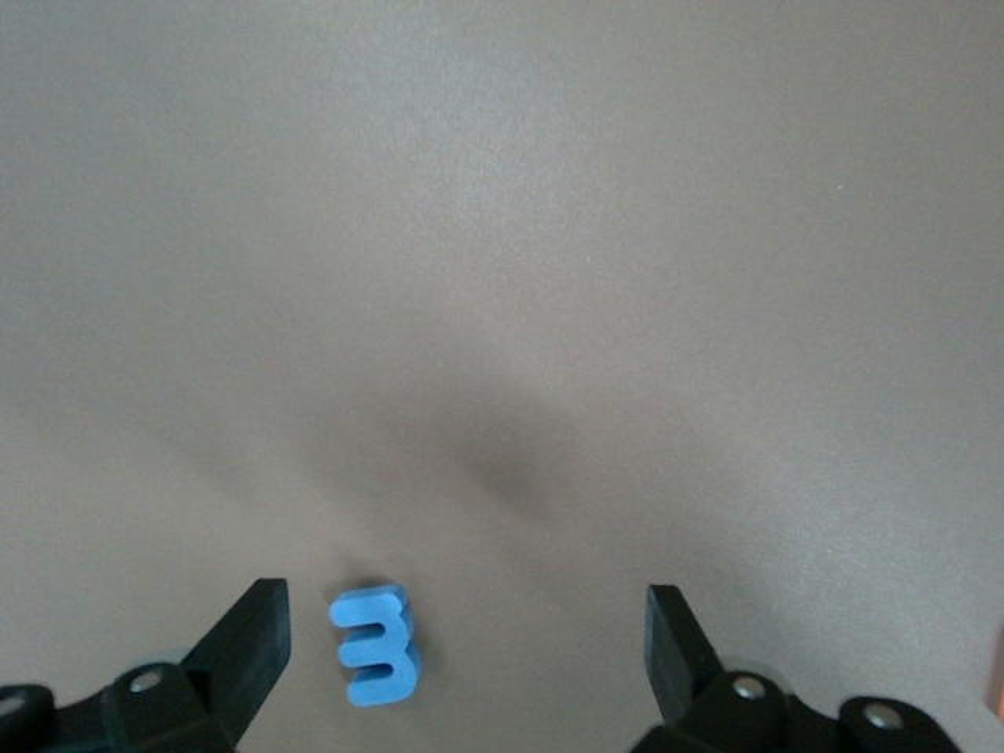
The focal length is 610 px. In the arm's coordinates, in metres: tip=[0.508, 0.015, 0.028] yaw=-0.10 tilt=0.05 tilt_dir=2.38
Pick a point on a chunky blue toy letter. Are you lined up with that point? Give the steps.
Chunky blue toy letter: pixel (378, 647)
Going straight down, the gripper lands at: (480, 565)
Gap right in the image ≈ -0.034 m
Gap up in the image ≈ -0.025 m
Image right, in the arm's axes = (cos(yaw), sin(yaw)) = (cos(-0.10), sin(-0.10)) = (0.995, -0.100)
Image up, in the arm's axes = (-sin(yaw), cos(yaw)) = (0.100, 0.995)
Move = gap right × image right + gap up × image up = -0.034 × (0.995, -0.100) + (-0.025) × (0.100, 0.995) = (-0.036, -0.021) m
New position = tip + move = (0.508, 0.015) + (-0.036, -0.021) = (0.472, -0.006) m
Length of the move = √((-0.036)² + (-0.021)²) = 0.042 m
Lined up (within 0.02 m)? 0.042 ≥ 0.02, so no
